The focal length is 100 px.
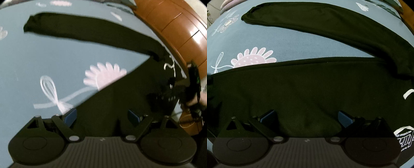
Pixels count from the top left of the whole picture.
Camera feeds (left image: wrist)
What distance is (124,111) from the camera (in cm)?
21.1

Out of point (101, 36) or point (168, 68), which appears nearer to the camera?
point (101, 36)

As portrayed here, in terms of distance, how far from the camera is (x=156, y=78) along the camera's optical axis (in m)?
0.342

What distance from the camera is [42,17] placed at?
9.70 inches

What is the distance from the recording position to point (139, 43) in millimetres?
438

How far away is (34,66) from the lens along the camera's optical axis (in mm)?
175

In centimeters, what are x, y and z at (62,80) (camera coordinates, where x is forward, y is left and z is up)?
(19.1, 8.5, 1.5)

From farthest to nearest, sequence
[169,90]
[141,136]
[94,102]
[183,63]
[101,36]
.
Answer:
[183,63]
[101,36]
[169,90]
[94,102]
[141,136]

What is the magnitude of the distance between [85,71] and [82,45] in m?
0.099

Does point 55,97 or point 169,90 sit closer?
point 55,97

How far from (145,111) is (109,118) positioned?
0.378 ft

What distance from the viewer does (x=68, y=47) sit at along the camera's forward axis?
0.241 meters

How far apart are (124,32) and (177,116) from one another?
48.6cm

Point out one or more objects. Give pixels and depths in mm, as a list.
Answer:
- sleeve [84, 30]: 303 mm

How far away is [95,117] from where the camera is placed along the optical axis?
0.586 feet

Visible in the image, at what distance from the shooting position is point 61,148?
4.9 cm

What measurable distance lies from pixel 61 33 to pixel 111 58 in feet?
0.581

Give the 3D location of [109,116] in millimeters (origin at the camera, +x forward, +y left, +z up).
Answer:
(191, -14, -60)
